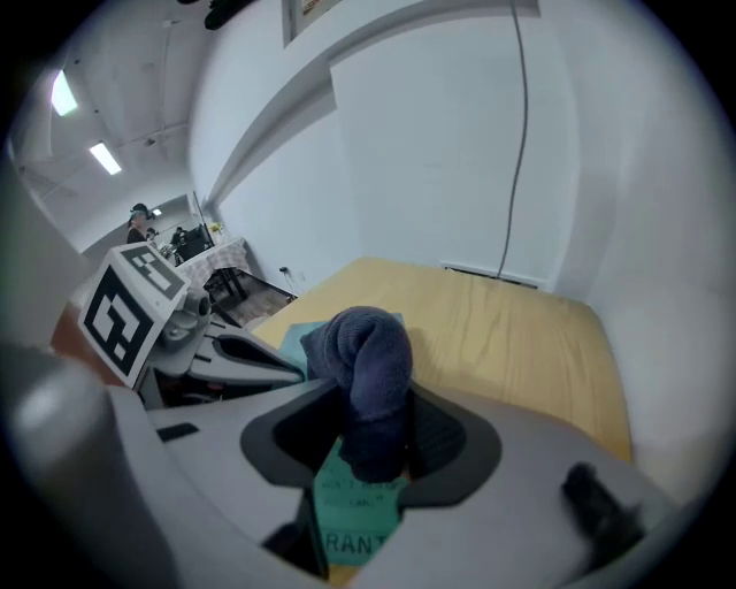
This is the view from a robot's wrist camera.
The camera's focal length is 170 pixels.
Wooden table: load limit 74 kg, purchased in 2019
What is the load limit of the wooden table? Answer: 74 kg
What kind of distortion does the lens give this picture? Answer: Wide-angle fisheye distortion
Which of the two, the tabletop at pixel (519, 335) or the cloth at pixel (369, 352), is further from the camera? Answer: My answer is the tabletop.
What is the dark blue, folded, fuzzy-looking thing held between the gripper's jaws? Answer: A cloth or towel
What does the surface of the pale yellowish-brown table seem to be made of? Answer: Wood
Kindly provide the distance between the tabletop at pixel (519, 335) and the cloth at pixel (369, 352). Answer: About 264mm apart.
